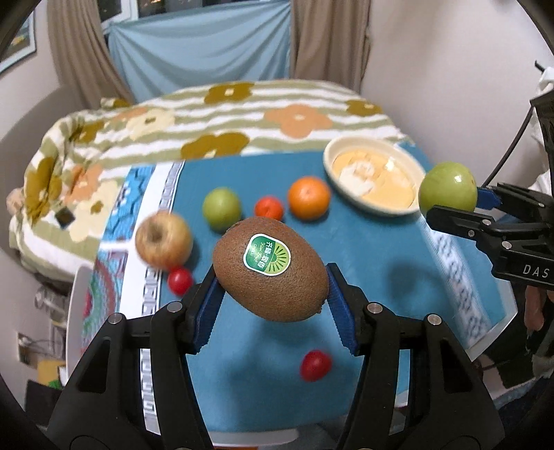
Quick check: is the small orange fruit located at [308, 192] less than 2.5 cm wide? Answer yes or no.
No
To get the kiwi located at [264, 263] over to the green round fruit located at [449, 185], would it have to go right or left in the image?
right
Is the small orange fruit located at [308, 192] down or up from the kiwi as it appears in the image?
up
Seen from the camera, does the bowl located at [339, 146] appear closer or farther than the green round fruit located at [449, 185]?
farther
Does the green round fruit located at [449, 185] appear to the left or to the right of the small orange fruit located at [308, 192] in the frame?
right
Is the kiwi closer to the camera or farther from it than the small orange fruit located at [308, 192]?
closer
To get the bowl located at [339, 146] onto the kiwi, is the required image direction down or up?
down
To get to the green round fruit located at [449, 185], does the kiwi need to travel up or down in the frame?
up
